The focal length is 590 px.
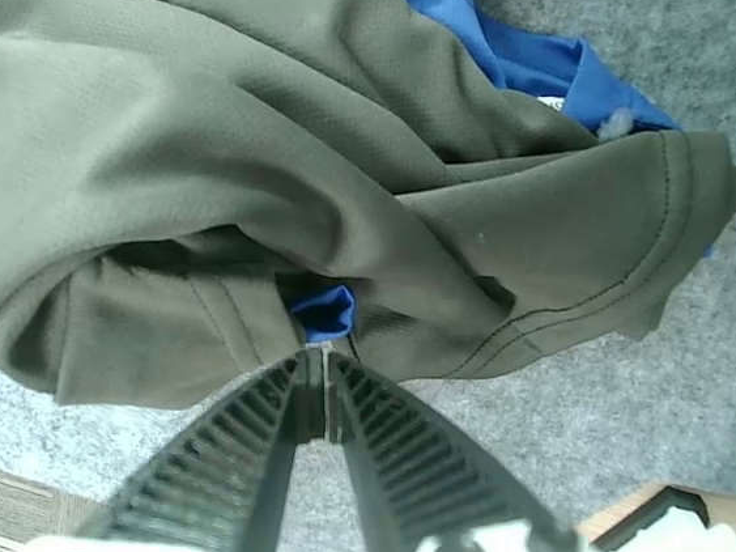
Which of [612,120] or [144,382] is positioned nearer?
[144,382]

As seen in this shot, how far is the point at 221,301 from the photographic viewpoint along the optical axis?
0.456 ft

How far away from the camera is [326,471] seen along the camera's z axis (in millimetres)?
261

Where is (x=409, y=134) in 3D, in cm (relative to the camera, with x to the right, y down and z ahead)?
(1.1, -3.7, 15.3)

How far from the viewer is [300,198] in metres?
0.138

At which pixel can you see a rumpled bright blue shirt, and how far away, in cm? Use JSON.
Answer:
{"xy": [515, 42], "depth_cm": 20.2}

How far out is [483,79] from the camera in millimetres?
166

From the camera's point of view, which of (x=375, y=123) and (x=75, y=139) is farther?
(x=375, y=123)

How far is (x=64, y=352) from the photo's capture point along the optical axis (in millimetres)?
135

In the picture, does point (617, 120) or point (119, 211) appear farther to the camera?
point (617, 120)

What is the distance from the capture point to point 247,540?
0.268 ft

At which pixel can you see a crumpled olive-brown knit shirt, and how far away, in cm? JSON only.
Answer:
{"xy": [268, 147], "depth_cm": 12.9}

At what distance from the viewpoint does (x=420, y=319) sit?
19.7cm

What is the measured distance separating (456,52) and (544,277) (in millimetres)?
70

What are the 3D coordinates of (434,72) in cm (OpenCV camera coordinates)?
(1.8, -5.5, 15.8)

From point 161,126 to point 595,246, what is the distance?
0.120 m

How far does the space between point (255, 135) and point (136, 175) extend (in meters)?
0.026

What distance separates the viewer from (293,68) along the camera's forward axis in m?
0.142

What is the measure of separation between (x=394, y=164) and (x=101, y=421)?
7.92 inches
